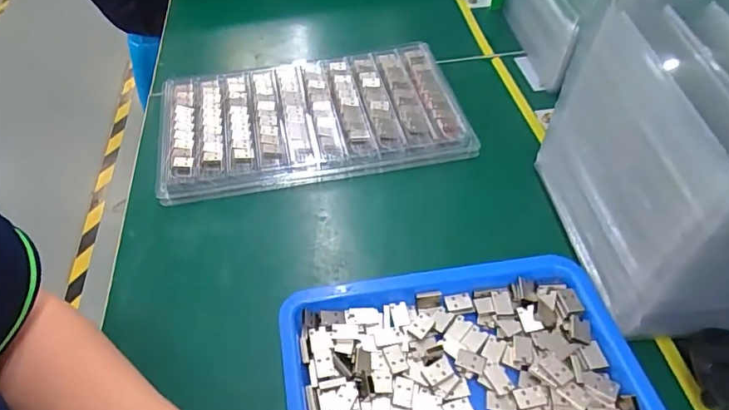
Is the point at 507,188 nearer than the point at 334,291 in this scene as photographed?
No

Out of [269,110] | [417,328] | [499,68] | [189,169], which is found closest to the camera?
[417,328]

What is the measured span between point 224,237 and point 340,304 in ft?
0.419

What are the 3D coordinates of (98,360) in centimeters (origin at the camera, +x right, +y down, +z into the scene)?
(-16.4, 9.6, 29.1)

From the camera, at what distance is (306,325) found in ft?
1.147

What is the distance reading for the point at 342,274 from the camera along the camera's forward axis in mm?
403

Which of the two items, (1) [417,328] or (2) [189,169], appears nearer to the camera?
(1) [417,328]

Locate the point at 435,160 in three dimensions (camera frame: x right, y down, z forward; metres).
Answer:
(0.063, -0.041, 0.473)

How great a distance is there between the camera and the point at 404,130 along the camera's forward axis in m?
0.481

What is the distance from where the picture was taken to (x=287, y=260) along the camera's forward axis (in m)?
0.407

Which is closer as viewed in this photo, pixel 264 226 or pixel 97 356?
pixel 97 356

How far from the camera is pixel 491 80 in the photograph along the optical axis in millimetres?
578

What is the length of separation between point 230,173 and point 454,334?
0.240 m

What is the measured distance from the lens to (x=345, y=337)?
34.9cm

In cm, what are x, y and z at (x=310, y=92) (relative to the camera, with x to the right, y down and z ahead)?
(-5.7, -11.7, 51.1)

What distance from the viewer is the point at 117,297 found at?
1.249 feet

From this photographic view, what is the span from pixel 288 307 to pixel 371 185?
0.514 ft

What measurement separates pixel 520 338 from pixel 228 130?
1.036 feet

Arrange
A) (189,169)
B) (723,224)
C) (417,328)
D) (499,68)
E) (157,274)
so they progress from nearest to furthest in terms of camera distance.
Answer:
(723,224) → (417,328) → (157,274) → (189,169) → (499,68)

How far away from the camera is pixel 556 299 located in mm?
367

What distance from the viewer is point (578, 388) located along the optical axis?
329 mm

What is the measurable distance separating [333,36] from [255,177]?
33.9 cm

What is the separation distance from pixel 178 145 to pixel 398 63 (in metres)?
0.251
